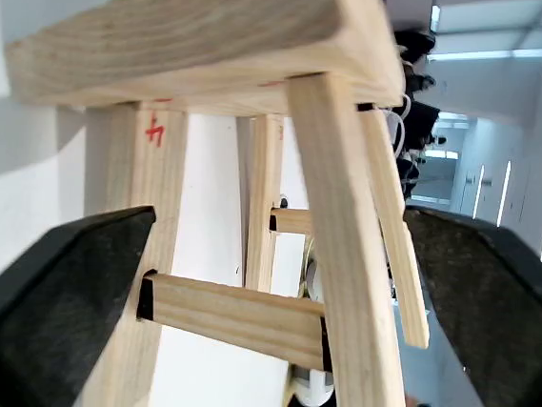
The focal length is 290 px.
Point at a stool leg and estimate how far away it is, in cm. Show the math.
Location: (359, 312)
Opposite edges: (316, 247), (380, 237)
Size in pixels = √((380 − 316)² + (247 − 237)²) = 65 px
Actual size ≈ 2.0 cm
Depth = focal length × actual size ÷ size in pixels = 290 × 2.0 ÷ 65 = 8.9 cm
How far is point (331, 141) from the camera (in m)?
0.082
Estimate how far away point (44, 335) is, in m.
0.056
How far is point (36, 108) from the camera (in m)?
0.123
